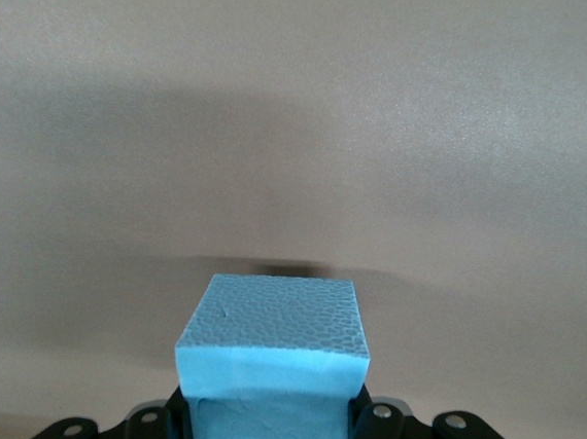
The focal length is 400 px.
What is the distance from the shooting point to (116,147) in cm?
18.5

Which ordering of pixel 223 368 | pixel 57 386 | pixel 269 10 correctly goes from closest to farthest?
pixel 223 368
pixel 269 10
pixel 57 386

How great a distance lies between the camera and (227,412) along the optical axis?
0.401 feet

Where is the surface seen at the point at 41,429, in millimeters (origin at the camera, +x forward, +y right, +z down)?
(220, -140, 117)

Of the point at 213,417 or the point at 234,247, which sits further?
the point at 234,247

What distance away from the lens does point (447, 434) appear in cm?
10.1

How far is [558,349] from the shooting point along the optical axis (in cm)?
20.8

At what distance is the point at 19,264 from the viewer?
19.8 cm

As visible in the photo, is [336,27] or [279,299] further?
[336,27]

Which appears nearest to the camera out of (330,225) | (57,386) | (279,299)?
(279,299)

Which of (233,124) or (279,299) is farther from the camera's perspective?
(233,124)

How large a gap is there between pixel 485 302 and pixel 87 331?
0.207 meters

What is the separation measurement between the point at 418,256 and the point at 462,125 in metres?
0.065

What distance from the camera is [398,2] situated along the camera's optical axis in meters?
0.169

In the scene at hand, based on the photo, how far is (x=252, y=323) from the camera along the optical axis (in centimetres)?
13.0

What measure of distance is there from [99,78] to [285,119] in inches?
3.30

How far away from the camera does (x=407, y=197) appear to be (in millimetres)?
189

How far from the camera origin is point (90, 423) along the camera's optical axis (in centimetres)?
11.0

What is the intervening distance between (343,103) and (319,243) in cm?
6.6

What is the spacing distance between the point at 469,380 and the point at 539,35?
17.4cm

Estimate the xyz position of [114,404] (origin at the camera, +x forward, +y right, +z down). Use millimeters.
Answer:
(217, -98, 102)

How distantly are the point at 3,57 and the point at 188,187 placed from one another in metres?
0.096

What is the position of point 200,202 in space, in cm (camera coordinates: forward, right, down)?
(19.0, -4.4, -0.8)
